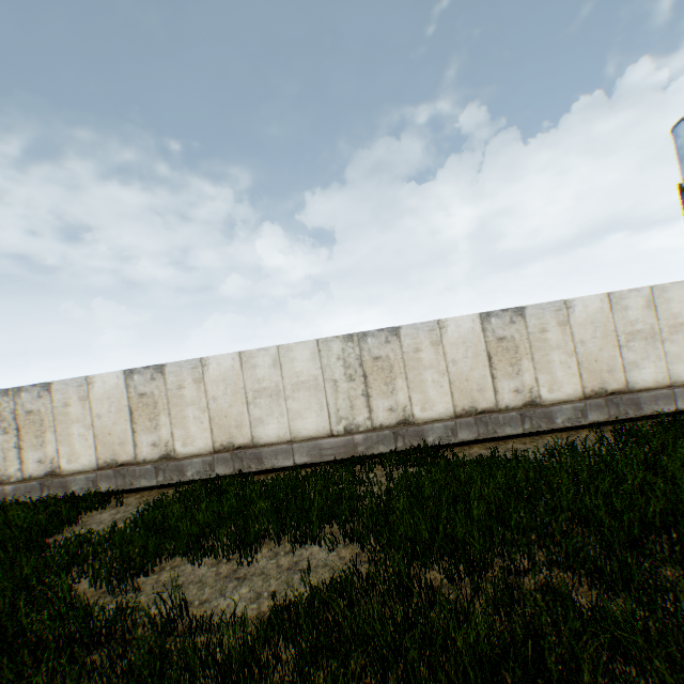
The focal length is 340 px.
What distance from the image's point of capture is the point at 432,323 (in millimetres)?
10195

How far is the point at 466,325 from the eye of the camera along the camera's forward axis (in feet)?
33.2

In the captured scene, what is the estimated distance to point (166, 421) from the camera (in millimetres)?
10523

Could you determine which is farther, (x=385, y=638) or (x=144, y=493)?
(x=144, y=493)

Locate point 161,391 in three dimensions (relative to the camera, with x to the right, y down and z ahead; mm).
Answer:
(-5566, 1536, 10570)

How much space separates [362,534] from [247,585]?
6.30 ft

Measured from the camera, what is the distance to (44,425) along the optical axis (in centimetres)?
1073

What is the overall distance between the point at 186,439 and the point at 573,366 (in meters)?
11.7

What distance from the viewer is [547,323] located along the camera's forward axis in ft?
32.8

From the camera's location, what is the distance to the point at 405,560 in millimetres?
5039

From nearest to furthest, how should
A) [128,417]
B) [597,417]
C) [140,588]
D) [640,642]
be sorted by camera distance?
1. [640,642]
2. [140,588]
3. [597,417]
4. [128,417]

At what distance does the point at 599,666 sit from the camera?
8.26 feet

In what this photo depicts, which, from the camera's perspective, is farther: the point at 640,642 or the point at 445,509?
the point at 445,509

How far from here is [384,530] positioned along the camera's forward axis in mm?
5703

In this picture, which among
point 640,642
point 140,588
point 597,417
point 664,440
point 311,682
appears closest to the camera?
point 640,642

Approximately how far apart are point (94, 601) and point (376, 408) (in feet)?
23.7

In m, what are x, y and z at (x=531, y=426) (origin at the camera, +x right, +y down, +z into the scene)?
(5.47, 2.45, 9.87)

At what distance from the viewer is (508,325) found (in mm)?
10062

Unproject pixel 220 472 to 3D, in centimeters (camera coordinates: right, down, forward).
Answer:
(-366, 395, 1032)

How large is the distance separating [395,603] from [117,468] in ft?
32.5

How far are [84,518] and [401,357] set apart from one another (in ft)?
31.3

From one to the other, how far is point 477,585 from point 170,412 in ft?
30.9
